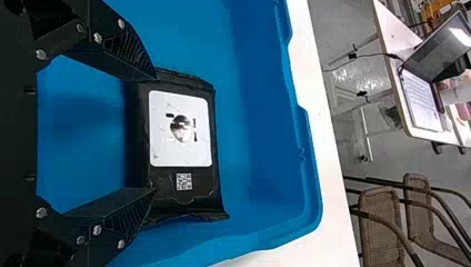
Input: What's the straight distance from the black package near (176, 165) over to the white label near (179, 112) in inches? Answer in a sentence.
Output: The direct distance between the black package near (176, 165) and the white label near (179, 112) works out to 1.8 in.
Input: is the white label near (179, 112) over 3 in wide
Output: nope
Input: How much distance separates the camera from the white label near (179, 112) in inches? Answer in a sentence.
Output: In camera coordinates, the white label near (179, 112) has a depth of 8.4 in.
